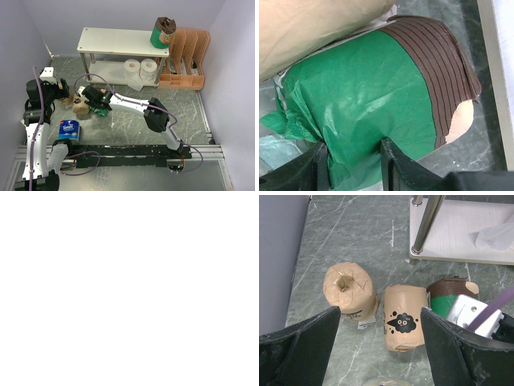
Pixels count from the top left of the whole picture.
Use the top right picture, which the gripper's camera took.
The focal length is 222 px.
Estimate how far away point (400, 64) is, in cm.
13.0
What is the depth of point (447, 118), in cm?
14.6
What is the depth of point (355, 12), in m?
0.123
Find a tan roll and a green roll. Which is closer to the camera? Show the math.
Tan roll: at (283, 19), depth ≈ 10.6 cm
Green roll: at (367, 98), depth ≈ 12.7 cm
Depths: 10.6 < 12.7
Closer: tan roll
